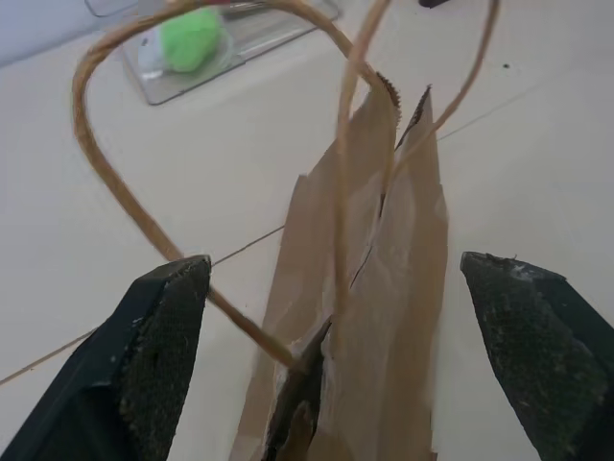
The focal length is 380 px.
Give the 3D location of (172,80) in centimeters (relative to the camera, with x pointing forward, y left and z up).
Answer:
(38.6, 13.7, 15.6)

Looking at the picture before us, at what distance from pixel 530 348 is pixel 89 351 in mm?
81

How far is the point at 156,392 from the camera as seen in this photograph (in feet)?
0.22

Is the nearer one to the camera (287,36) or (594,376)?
(594,376)

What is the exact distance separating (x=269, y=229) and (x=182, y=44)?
0.23 m

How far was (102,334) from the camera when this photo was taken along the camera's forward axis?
66 mm

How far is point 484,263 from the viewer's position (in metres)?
0.09

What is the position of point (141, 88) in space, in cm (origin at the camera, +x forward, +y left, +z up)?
(39.2, 17.1, 15.0)

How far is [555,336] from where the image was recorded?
0.218 feet

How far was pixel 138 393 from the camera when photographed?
0.204 feet

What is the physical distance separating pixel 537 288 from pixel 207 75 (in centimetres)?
38.6

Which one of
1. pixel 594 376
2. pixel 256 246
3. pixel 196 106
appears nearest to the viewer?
pixel 594 376

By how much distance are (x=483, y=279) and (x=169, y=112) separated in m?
0.36

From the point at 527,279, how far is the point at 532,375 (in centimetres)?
1.9

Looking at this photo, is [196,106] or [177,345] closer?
[177,345]

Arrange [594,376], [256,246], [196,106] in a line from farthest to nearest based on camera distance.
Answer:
[196,106] → [256,246] → [594,376]

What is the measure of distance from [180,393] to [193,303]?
20mm

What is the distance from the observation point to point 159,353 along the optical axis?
0.07 m

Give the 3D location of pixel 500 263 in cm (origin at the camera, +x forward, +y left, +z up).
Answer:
(9.0, -4.7, -0.8)

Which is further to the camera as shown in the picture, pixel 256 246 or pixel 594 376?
pixel 256 246

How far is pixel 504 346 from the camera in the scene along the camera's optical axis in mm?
82

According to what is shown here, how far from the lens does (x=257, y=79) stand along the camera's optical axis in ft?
1.26

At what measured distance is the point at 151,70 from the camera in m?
0.40
